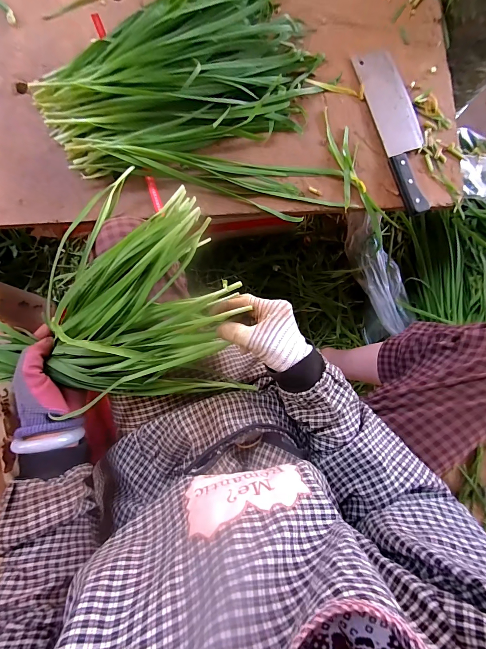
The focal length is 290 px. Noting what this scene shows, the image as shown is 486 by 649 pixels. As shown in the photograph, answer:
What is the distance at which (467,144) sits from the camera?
66.4 cm

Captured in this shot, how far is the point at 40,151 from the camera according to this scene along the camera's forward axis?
423mm

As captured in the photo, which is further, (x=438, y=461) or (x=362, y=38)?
(x=362, y=38)

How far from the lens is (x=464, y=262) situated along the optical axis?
613 millimetres

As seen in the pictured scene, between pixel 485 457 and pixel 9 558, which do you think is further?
pixel 485 457

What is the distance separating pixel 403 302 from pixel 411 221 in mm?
174

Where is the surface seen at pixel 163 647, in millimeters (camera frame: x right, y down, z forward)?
(-45, 184, 166)

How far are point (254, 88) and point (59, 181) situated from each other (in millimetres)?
316

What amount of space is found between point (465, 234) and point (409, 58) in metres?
0.347

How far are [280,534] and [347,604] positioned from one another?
0.293 feet

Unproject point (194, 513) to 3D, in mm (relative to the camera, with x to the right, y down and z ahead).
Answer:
(-41, 159, 246)

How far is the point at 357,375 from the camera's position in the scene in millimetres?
587

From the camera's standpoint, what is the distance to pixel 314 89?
457 mm

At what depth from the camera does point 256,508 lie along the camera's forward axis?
23.6 cm

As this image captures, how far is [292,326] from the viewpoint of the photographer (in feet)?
1.111

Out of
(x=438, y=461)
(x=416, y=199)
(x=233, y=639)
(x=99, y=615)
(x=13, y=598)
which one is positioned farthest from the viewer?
(x=416, y=199)

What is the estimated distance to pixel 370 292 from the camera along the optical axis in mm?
610

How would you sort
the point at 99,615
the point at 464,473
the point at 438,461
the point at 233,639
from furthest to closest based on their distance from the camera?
the point at 464,473 → the point at 438,461 → the point at 99,615 → the point at 233,639

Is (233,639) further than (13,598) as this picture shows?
No

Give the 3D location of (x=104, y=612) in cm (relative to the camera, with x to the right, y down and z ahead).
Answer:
(-9.0, 18.8, 19.0)

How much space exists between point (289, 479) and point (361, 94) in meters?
0.569

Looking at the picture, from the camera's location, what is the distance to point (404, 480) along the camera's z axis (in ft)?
1.038

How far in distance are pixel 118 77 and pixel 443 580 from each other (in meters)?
0.608
